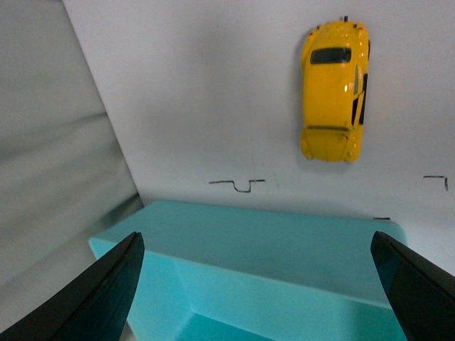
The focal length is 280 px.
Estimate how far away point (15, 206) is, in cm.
27.1
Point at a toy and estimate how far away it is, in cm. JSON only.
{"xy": [335, 52], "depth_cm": 18.5}
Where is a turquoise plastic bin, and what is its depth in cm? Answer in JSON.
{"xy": [196, 300], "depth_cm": 46.3}
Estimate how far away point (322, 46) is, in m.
0.190
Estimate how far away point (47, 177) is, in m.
0.297
